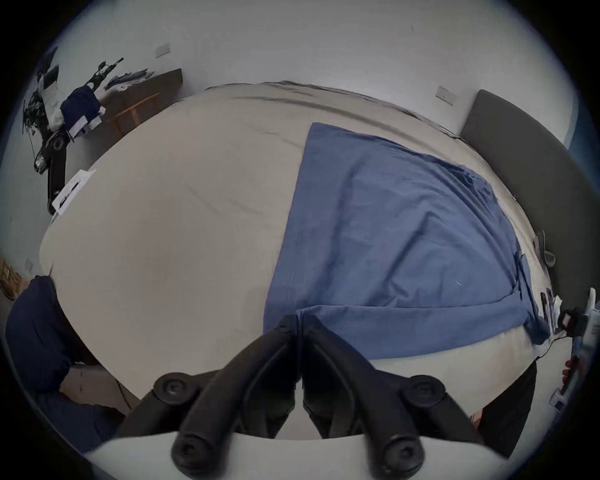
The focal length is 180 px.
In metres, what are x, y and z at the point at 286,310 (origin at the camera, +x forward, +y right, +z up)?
(0.154, -0.013, -0.063)

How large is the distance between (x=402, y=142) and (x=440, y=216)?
0.309m

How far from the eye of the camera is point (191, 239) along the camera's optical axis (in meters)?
0.189

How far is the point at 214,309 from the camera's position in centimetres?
15.0

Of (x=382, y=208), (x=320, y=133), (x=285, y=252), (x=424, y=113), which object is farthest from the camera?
(x=424, y=113)

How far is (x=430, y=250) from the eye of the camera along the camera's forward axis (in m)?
0.208

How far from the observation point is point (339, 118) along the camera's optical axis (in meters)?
0.454

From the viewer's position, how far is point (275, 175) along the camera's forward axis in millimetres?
263

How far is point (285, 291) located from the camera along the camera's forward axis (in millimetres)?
165

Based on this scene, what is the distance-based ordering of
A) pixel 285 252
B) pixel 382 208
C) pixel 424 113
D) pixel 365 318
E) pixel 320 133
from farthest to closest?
pixel 424 113 → pixel 320 133 → pixel 382 208 → pixel 285 252 → pixel 365 318

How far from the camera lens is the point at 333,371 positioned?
0.199 ft

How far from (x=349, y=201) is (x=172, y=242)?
24.4cm

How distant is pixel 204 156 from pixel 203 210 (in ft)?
0.516

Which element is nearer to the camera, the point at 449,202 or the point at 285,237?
the point at 285,237

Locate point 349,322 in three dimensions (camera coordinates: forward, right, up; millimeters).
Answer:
(148, 45, -74)

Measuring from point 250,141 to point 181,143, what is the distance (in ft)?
0.622

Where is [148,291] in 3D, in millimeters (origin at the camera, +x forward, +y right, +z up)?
(147, -171, -58)

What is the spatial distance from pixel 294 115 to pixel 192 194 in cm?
39.0

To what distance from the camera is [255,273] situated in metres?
0.174

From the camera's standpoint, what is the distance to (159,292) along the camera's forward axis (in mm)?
149

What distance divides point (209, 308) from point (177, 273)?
58 millimetres

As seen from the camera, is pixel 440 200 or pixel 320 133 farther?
pixel 320 133
